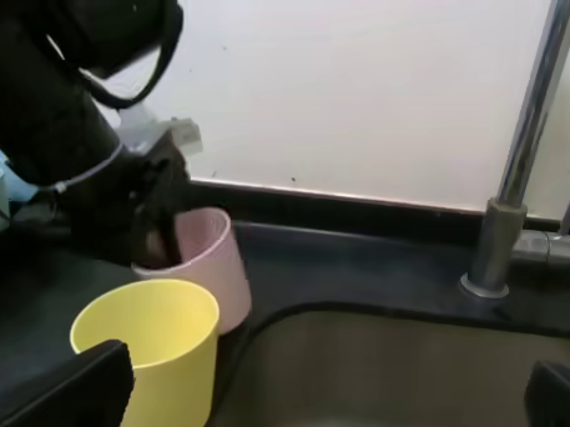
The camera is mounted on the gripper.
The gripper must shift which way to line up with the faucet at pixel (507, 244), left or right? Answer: Right
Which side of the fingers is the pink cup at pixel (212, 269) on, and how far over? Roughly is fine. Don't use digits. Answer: Left by nine centimetres
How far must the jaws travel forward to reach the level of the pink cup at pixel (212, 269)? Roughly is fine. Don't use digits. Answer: Seventeen centimetres
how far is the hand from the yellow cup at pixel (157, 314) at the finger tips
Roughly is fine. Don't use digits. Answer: Twenty centimetres
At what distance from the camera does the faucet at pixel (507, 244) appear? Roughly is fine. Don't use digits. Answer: Forty centimetres
